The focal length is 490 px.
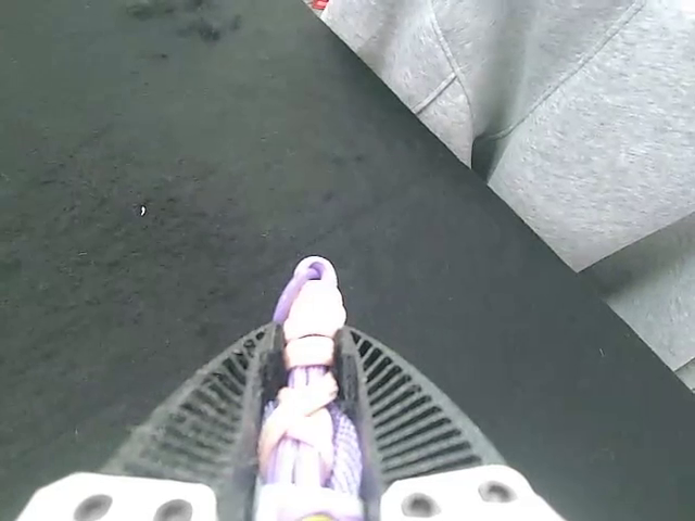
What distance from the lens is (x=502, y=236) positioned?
0.405 metres

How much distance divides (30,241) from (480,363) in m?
0.318

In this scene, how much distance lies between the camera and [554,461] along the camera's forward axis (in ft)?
1.093

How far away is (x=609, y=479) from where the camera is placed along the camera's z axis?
1.100 feet

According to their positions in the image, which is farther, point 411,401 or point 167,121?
point 167,121

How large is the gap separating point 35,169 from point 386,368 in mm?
339

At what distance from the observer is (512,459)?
327 mm

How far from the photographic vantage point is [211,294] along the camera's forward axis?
0.335 metres

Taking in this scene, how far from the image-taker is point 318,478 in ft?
0.337

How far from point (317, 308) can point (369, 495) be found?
6.0 cm

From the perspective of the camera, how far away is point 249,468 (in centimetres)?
9.3

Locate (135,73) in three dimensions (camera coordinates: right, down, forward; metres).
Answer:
(-0.169, -0.149, 0.405)

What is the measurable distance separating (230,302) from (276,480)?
24.4 cm

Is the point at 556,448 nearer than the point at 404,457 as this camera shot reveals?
No

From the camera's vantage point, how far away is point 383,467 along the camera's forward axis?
88 millimetres

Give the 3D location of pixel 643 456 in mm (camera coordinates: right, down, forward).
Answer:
(213, 141, 347)

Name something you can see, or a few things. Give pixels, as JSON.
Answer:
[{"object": "knotted purple-and-pink cord", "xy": [312, 299]}]

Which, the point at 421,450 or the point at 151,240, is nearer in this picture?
the point at 421,450
